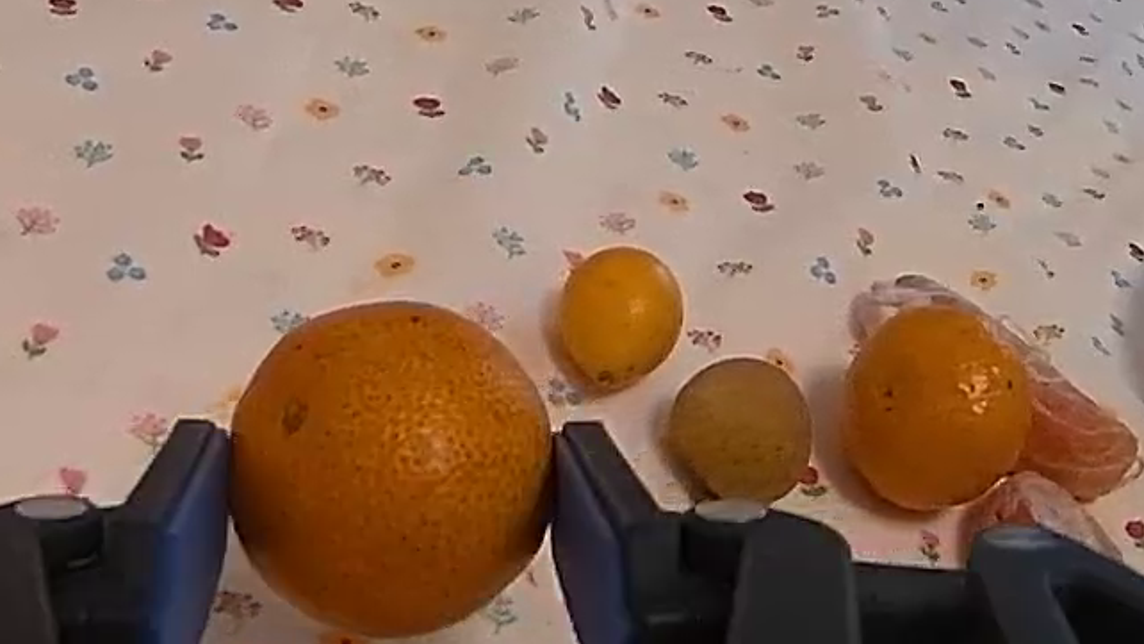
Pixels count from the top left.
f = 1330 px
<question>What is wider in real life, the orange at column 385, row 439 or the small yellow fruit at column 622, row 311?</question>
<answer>orange</answer>
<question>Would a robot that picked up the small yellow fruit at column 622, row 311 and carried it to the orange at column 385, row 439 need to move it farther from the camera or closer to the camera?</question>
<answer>closer</answer>
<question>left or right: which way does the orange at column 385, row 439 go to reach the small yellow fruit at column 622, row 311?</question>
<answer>right</answer>
